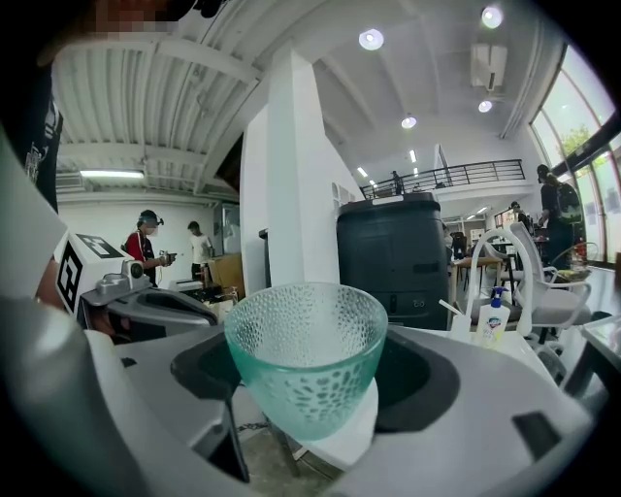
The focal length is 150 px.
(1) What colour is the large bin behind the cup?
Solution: Dark blue-grey
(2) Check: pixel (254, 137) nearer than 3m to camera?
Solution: Yes
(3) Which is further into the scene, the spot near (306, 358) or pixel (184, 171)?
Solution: Pixel (184, 171)
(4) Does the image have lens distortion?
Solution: Yes, it has strong fisheye distortion with dark corners.
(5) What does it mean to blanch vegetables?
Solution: Boil briefly, then chill in ice water
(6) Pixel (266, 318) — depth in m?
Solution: Approx. 0.09m
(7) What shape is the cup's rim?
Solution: The rim is round.
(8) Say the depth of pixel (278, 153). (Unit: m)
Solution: Approx. 0.56m
